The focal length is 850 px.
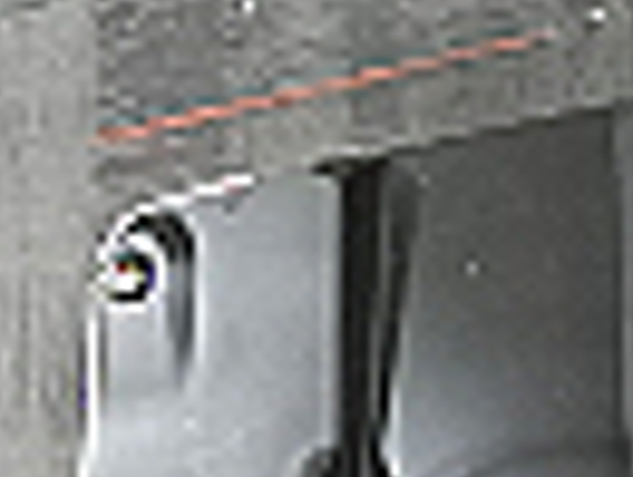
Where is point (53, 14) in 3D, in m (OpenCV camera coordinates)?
(-0.332, -0.292, 1.183)

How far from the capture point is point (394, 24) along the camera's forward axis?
0.858 m

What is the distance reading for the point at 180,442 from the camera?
597 mm

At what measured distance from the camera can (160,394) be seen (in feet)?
2.011

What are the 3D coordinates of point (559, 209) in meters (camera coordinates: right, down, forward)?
(0.145, -0.017, 0.492)

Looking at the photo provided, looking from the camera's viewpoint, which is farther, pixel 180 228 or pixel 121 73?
pixel 121 73

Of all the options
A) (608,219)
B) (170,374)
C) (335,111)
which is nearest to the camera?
(608,219)

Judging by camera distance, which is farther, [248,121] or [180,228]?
[248,121]

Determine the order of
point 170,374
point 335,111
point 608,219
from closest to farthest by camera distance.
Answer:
point 608,219, point 170,374, point 335,111

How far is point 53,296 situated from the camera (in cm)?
115.8

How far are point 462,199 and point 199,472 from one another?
0.808 ft

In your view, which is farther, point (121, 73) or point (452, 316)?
point (121, 73)

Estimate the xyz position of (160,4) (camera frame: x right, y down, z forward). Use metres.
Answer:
(-0.180, -0.280, 1.064)

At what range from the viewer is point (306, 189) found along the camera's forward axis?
0.568 m

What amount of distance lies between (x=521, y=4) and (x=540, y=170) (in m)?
0.324

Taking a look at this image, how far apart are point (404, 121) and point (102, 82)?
17.56 inches

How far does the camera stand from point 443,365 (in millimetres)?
531

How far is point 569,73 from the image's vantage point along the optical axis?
739 millimetres

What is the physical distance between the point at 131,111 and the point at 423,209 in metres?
0.615

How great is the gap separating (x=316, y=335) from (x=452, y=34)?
0.396 m

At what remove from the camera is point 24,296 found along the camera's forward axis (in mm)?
1193

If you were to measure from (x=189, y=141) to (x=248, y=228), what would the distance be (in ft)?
1.511

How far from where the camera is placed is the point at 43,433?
3.810 feet
